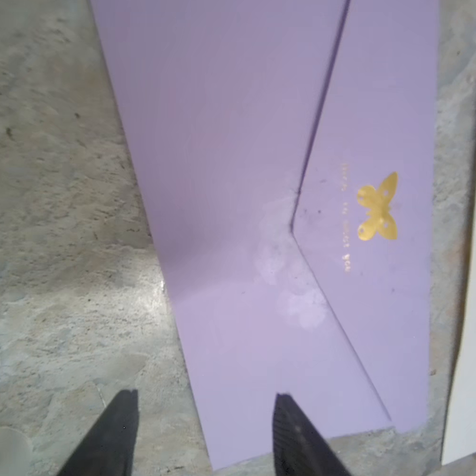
left or right: the butterfly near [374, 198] position relative to gripper in the image?
1) left 2) right
Answer: 2) right
In the photo, which way is away from the butterfly for the gripper, vertically speaking?
1) down 2) up
Answer: 1) down
